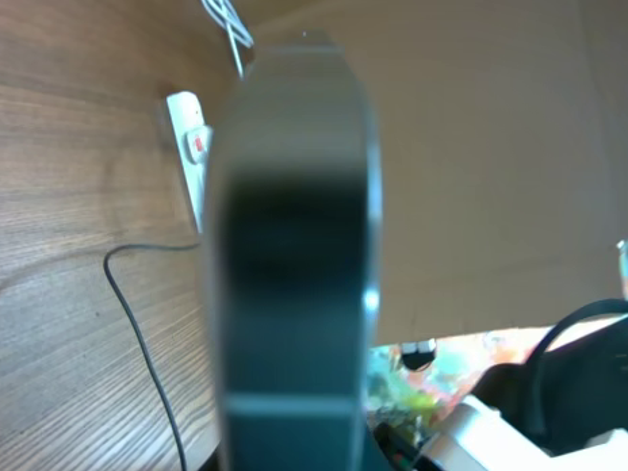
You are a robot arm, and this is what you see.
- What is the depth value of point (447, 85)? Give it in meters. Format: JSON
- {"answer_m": 0.884}
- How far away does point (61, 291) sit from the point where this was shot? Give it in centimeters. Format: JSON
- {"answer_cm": 38.9}
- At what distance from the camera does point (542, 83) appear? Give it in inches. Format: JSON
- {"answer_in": 33.4}
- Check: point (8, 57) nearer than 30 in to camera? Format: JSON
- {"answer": true}
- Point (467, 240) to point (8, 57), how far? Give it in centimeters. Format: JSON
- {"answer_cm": 82.8}
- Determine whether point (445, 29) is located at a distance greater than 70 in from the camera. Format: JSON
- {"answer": false}
